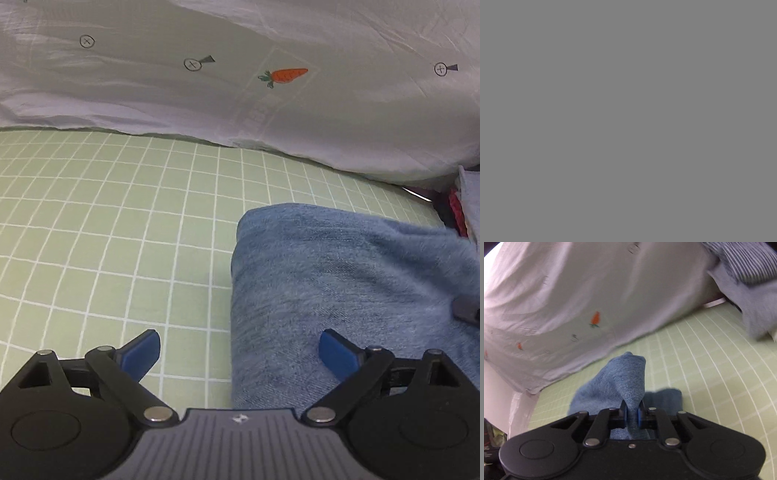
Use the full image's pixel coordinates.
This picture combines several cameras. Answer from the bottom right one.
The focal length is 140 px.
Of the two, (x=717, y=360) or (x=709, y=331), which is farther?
(x=709, y=331)

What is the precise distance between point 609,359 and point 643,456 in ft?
1.552

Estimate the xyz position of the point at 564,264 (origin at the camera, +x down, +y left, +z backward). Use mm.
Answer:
(-296, 198, -268)

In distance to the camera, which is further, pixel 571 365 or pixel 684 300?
pixel 571 365

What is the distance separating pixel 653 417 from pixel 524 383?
3.521 feet

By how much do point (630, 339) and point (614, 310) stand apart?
124mm

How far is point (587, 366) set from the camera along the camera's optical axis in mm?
564

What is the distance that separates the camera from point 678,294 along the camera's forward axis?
36.3 centimetres

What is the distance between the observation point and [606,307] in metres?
0.401

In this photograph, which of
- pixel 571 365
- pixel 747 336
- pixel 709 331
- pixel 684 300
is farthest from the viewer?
pixel 571 365

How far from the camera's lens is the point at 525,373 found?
2.257 feet

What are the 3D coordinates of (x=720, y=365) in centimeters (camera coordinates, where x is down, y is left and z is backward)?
(-0.6, -18.3, -24.3)

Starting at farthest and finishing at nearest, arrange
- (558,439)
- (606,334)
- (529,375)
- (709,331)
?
(529,375) > (606,334) > (709,331) > (558,439)

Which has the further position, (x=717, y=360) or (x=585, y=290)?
(x=585, y=290)

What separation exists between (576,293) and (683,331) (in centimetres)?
35.1

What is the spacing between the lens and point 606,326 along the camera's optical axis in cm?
45.9

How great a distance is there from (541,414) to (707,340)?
2.379ft

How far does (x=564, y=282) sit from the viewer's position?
0.313m

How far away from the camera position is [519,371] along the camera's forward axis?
2.212 feet

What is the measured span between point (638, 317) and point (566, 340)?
0.984 feet

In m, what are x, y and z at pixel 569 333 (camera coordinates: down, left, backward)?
(-0.134, 0.247, -0.472)

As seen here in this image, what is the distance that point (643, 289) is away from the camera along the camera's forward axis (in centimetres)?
35.6

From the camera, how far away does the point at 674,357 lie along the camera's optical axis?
33.4 cm
